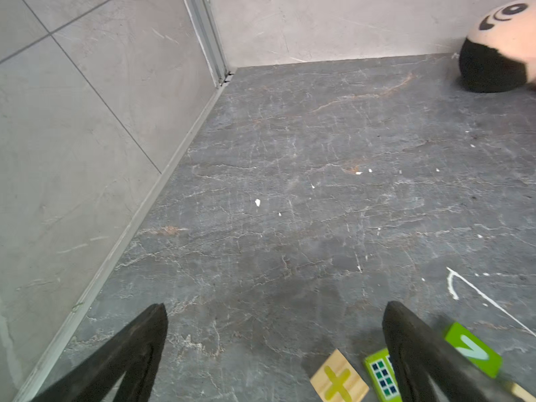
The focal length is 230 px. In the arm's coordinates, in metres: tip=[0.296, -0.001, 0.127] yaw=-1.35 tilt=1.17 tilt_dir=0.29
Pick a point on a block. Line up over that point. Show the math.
Block: at (338, 384)
Spot straight below the gripper: (299, 353)
Gap right in the image ≈ 0.027 m
Gap up in the image ≈ -0.019 m
Image right, in the arm's axes = (cos(yaw), sin(yaw)) = (cos(-1.35), sin(-1.35)) = (0.219, -0.976)
Image up, in the arm's axes = (-sin(yaw), cos(yaw)) = (0.976, 0.219)
Move = gap right × image right + gap up × image up = 0.027 × (0.219, -0.976) + (-0.019) × (0.976, 0.219) = (-0.013, -0.031) m
New position = tip + move = (0.296, -0.001) + (-0.013, -0.031) = (0.283, -0.032) m
Distance to move = √((-0.013)² + (-0.031)²) = 0.034 m
Lined up to begin with (within 0.02 m)? 0.034 ≥ 0.02, so no
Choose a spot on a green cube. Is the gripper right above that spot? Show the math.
Green cube: at (459, 337)
Spot straight below the gripper: (299, 353)
Gap right in the image ≈ 0.116 m
Gap up in the image ≈ 0.004 m
Image right, in the arm's axes = (cos(yaw), sin(yaw)) = (cos(-1.35), sin(-1.35)) = (0.219, -0.976)
Image up, in the arm's axes = (-sin(yaw), cos(yaw)) = (0.976, 0.219)
Move = gap right × image right + gap up × image up = 0.116 × (0.219, -0.976) + 0.004 × (0.976, 0.219) = (0.029, -0.112) m
New position = tip + move = (0.296, -0.001) + (0.029, -0.112) = (0.325, -0.113) m
Distance to move = √(0.029² + (-0.112)²) = 0.116 m
Lined up (within 0.02 m)? 0.116 ≥ 0.02, so no
